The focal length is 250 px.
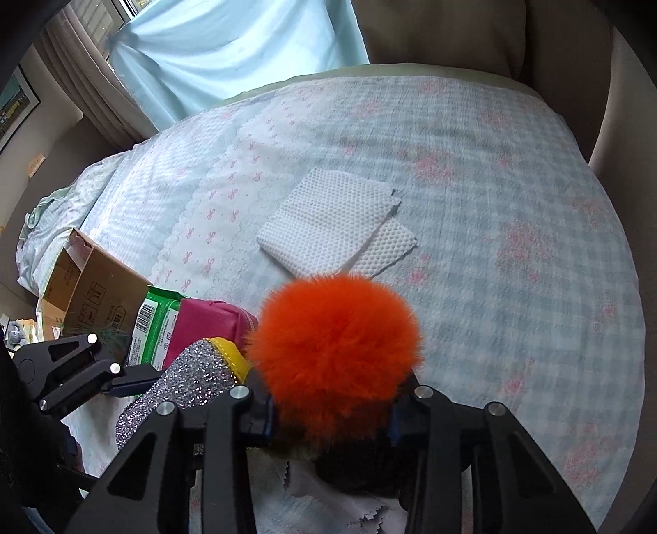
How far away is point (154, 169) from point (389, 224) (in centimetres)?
62.4

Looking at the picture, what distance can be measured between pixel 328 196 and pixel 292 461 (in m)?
0.205

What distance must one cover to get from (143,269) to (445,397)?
1.265 feet

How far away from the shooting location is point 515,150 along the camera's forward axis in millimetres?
183

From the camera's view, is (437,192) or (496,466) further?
(437,192)

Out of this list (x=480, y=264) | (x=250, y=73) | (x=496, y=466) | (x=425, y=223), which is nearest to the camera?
(x=496, y=466)

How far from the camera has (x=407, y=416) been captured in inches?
2.72

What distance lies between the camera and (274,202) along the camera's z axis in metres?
0.248

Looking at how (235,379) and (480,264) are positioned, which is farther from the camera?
(480,264)

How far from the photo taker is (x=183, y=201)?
328 millimetres

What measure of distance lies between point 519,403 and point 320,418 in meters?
0.124

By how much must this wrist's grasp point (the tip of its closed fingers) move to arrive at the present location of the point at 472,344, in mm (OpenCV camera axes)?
(86, 2, 3)

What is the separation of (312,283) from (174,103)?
142.6 cm

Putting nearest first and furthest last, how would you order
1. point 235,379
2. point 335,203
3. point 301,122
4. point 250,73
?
point 235,379, point 335,203, point 301,122, point 250,73

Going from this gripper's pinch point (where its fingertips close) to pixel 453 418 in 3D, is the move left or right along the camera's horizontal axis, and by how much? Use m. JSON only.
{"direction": "right", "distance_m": 0.037}

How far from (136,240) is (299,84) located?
1.418 ft

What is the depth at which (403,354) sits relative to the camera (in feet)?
0.260

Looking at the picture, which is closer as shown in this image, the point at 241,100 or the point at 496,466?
the point at 496,466

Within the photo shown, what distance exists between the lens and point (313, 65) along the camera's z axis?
61.7 centimetres

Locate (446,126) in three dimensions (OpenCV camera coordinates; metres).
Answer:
(0.134, -0.176, 0.226)

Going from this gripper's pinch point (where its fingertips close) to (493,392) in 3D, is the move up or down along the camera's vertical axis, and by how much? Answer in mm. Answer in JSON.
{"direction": "down", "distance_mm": 29}

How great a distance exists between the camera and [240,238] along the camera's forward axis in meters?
0.240

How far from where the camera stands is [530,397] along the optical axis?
10.3 centimetres

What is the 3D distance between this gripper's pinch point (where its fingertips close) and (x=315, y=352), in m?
0.055

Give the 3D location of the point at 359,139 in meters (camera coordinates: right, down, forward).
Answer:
(0.034, -0.161, 0.254)

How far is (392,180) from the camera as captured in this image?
0.210m

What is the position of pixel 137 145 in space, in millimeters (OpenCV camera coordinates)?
(-870, -616, 769)
